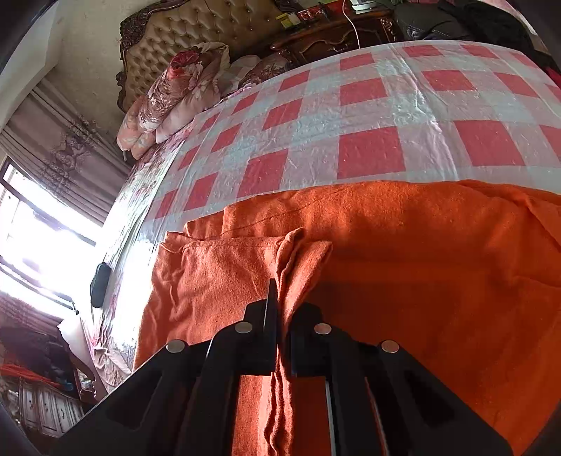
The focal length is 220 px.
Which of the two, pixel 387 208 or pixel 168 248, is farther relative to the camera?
pixel 168 248

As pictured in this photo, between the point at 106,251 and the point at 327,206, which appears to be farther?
the point at 106,251

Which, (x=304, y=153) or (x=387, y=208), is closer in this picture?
(x=387, y=208)

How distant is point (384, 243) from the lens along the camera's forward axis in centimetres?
10.5

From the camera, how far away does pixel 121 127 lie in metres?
1.388

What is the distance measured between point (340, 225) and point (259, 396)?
118 millimetres

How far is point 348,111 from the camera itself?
197 millimetres

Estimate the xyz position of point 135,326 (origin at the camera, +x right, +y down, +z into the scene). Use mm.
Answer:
(-229, 143, 258)

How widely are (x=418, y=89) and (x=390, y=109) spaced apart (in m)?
0.050

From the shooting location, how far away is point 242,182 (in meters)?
0.237

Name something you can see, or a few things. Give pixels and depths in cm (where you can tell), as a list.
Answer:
- tufted headboard (196, 31)
- red-and-white checked cover (368, 105): 18.6 cm
- dark nightstand (333, 35)

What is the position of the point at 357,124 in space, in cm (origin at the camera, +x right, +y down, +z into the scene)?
(7.2, -10.7, 18.2)

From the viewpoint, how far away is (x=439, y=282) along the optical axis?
9.1 cm

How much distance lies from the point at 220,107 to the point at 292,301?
0.520 metres

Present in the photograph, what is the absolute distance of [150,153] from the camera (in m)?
1.465

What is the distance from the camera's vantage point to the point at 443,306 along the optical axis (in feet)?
0.281

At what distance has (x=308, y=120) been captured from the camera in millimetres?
227

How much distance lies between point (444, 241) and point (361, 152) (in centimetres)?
10.9
